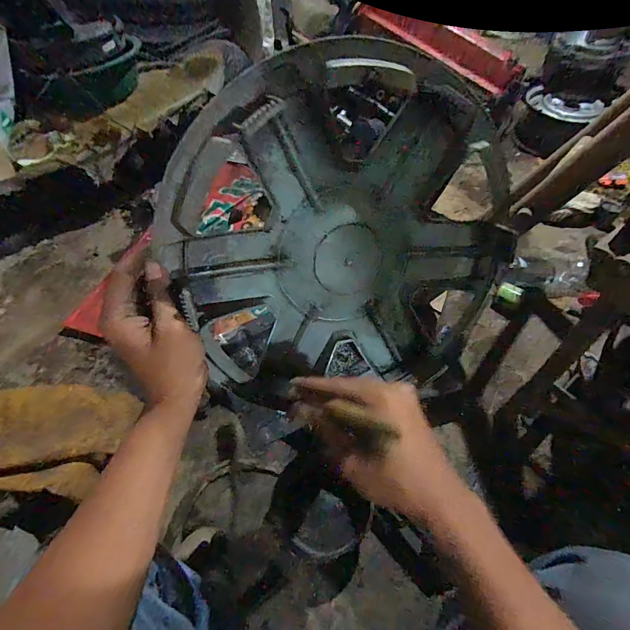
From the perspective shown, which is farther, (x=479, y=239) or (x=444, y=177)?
(x=479, y=239)

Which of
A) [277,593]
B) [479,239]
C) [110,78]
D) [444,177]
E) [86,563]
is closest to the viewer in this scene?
[86,563]

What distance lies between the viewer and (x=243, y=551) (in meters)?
0.728

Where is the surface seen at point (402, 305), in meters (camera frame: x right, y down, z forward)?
(0.103, -0.011, 0.431)

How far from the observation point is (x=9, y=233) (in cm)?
114.6

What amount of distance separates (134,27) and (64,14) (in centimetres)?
19.9

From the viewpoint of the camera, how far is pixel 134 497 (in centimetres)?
29.2

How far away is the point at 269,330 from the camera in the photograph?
0.380 m

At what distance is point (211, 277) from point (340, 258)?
0.435ft

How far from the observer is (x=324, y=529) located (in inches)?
29.62

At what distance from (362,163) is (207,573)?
777 mm

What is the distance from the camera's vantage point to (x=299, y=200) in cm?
34.2

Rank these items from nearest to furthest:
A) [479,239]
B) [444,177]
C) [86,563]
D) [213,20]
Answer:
1. [86,563]
2. [444,177]
3. [479,239]
4. [213,20]

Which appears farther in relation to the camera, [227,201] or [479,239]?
[479,239]

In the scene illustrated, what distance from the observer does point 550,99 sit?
56.36 inches

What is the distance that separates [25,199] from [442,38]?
1262 millimetres

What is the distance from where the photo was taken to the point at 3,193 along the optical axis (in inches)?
42.32

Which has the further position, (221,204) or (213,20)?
(213,20)

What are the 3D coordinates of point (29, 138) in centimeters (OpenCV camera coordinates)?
(-82.6, -51.1, 106.5)

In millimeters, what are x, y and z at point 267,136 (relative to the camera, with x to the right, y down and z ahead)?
(-40, -148, 303)

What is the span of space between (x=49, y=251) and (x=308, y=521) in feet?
3.912

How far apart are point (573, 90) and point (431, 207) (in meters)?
1.546

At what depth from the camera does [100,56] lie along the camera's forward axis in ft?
3.639
